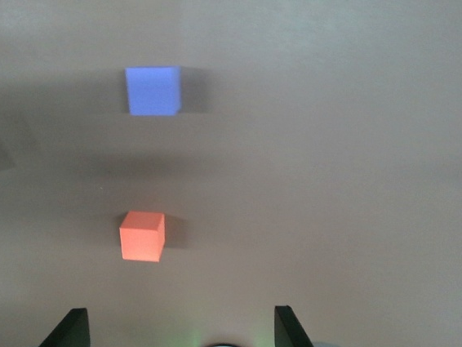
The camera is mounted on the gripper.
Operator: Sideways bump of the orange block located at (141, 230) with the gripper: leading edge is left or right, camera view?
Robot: left
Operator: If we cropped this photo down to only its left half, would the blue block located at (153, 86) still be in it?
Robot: yes
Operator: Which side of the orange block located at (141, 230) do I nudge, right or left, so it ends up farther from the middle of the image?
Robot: right
